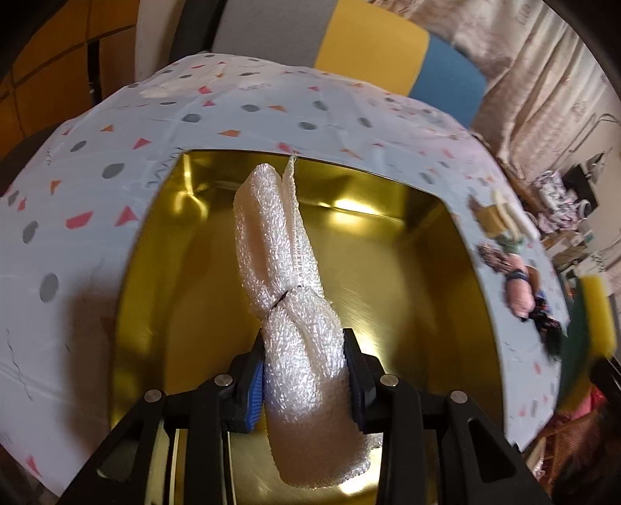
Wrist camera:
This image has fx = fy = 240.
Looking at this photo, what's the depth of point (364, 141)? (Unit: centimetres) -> 35.7 cm
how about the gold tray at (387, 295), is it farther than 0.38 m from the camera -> nope
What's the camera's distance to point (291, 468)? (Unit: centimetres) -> 7.3 cm
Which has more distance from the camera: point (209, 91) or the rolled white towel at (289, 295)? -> point (209, 91)
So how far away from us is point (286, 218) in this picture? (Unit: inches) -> 5.0 in
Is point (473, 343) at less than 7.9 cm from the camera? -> nope
